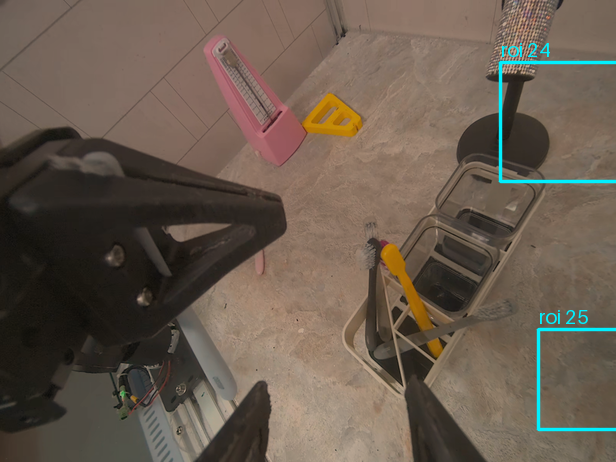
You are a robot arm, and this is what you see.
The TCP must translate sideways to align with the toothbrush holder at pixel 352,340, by 1.1 centimeters right.
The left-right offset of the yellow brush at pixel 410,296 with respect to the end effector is 5.8 centimeters right.
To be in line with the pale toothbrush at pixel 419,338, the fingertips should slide 7.4 centimeters right.
